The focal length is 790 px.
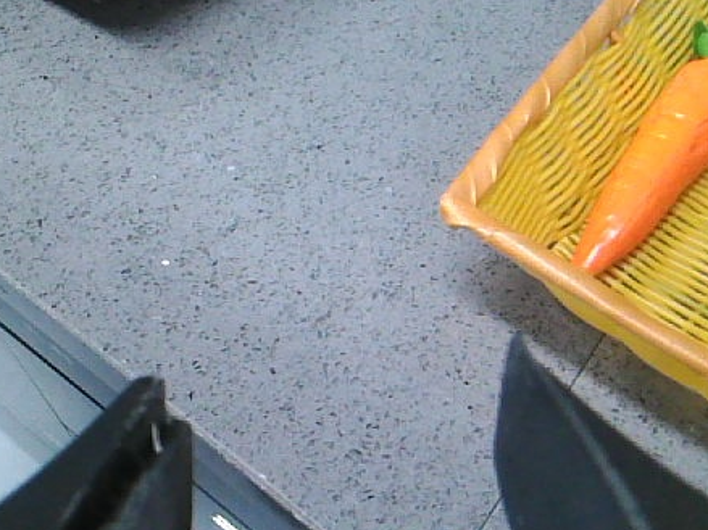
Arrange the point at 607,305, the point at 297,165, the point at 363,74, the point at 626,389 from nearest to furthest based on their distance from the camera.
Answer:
the point at 607,305, the point at 626,389, the point at 297,165, the point at 363,74

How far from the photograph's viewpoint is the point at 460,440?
32.2 cm

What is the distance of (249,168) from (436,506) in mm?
185

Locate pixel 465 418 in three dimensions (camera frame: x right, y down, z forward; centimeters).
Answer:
(4.5, 6.1, 32.7)

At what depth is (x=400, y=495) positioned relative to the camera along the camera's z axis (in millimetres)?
309

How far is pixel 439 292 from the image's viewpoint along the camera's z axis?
1.179ft

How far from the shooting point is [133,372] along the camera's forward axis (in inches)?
13.13

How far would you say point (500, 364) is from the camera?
1.115 feet

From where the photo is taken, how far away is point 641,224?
349mm

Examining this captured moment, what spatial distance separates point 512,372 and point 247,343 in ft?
0.80

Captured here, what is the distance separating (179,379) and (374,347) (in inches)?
3.27

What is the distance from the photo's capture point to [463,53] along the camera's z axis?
44.7 cm

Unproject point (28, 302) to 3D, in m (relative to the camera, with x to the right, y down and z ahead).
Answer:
(-0.146, 0.017, 0.354)

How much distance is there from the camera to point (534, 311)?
0.35 metres

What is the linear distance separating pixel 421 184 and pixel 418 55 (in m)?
0.10

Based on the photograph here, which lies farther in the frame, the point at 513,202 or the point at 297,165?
the point at 297,165

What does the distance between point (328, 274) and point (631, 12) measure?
193mm

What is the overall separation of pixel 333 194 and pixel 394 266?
51 millimetres

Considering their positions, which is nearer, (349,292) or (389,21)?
(349,292)

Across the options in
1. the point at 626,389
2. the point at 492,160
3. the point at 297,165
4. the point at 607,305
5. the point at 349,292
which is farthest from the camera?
the point at 297,165

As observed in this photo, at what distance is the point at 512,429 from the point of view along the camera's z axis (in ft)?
0.35

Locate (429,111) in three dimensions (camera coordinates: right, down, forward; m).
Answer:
(0.041, -0.082, 0.421)

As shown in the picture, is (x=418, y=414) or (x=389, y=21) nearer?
(x=418, y=414)
